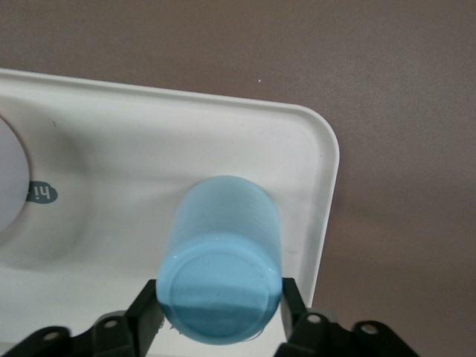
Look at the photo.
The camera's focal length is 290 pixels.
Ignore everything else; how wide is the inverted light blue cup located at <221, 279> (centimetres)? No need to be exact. 6 cm or so.
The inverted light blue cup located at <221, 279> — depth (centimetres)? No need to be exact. It's about 13 cm away.
